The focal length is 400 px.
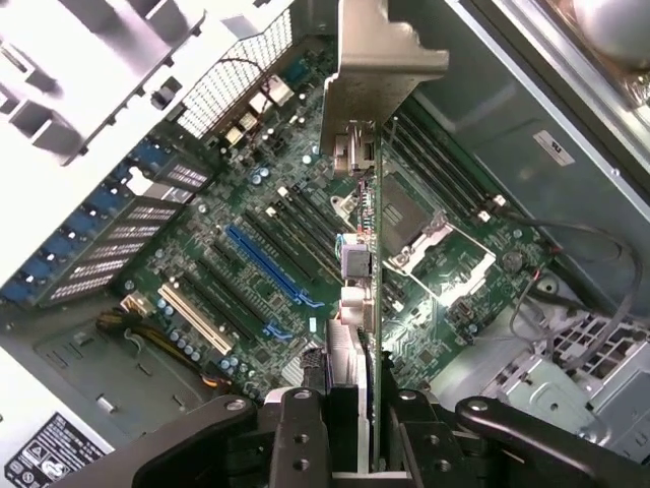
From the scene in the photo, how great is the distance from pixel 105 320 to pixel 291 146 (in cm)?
21.5

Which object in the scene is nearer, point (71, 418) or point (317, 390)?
point (317, 390)

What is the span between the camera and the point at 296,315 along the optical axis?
380 mm

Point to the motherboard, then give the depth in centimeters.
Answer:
(254, 253), 36.8 centimeters

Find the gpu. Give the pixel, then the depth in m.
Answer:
(368, 295), 0.136 m

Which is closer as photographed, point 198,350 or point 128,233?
point 128,233

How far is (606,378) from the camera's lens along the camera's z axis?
12.50 inches

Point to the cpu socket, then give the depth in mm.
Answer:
(407, 218), 377 mm

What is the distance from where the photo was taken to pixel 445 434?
0.087 m

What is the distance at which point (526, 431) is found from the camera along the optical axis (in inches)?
3.55

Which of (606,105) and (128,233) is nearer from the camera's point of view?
(128,233)

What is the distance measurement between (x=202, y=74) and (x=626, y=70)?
0.416 m

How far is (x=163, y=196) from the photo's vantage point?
12.06 inches

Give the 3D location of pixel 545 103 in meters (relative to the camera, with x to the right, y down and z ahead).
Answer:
(0.129, -0.084, 0.229)

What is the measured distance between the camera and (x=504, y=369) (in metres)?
0.403

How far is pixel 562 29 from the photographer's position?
1.291ft

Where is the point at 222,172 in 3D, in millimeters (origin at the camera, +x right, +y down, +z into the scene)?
(-94, -71, 371)

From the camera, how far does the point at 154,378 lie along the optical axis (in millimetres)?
325

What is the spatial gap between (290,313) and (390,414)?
27.9cm

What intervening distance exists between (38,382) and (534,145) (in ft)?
1.179
